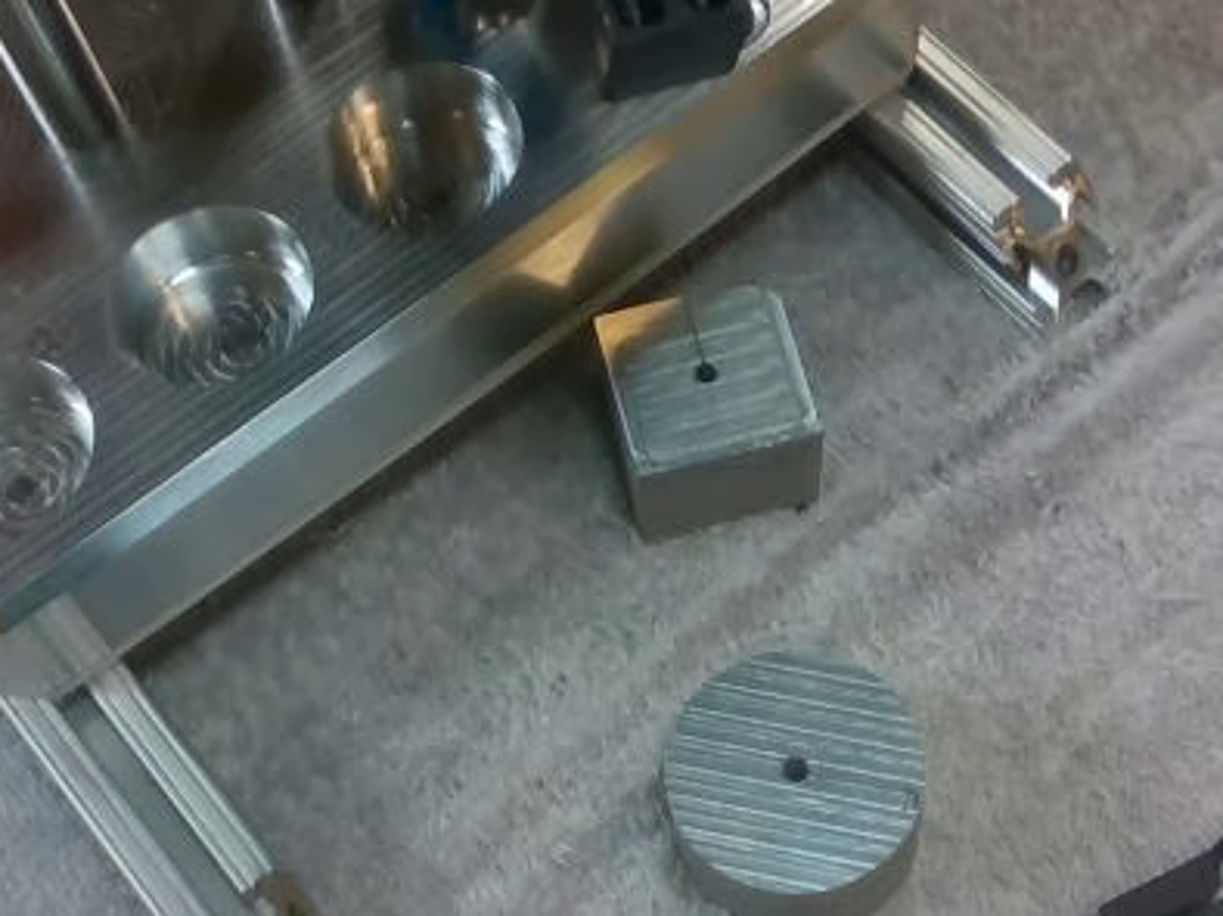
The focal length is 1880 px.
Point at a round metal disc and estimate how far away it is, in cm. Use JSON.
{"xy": [796, 756], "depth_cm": 35.7}
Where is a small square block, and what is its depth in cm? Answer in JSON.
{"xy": [712, 392], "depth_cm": 38.7}
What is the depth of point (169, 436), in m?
0.364
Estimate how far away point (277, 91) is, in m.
0.391
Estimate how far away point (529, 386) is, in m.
0.426
